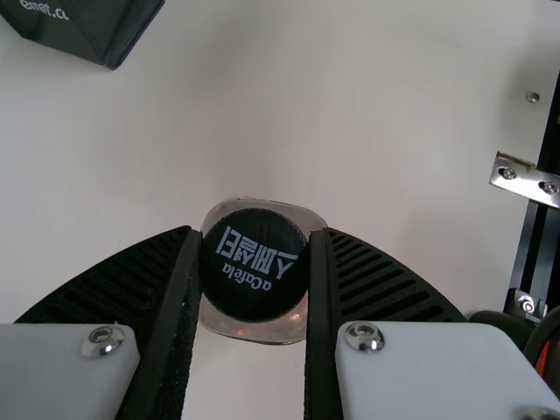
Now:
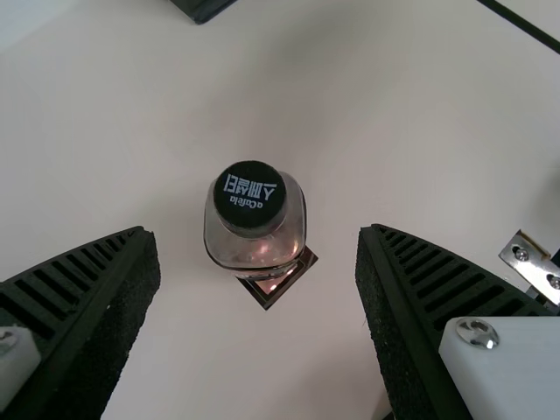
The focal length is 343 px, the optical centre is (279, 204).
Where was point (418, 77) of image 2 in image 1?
[348, 43]
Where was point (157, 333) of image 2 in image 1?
[193, 395]
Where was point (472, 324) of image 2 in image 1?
on the gripper
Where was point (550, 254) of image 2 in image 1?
[534, 162]
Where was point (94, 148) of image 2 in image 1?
[53, 232]
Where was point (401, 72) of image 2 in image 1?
[330, 44]
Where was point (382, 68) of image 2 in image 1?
[311, 47]
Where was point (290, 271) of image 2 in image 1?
hidden
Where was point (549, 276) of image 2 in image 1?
[540, 184]
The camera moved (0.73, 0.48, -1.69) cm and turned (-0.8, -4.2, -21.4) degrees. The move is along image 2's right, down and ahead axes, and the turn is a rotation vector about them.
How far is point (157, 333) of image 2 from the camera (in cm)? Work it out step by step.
Match in image 1: (193, 395)
Lens distortion: small
With the camera's turn undone = (193, 395) rotated by (0.8, 4.2, 21.4) degrees = (159, 346)
Shift in y = 346 - 333 = 13 px
Pixels from centre = 346 - 204 = 142 px
Depth = (focal length · move down - pixels from centre · move ahead) / shift = (343 · 0.48 - 142 · (-1.69)) / 13 = (164.64 - (-239.98)) / 13 = 404.62 / 13 = 31.1 cm
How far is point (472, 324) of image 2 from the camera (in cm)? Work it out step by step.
Match in image 1: it moves with the camera, so can't triangulate
Estimated depth ≈ 6.8 cm
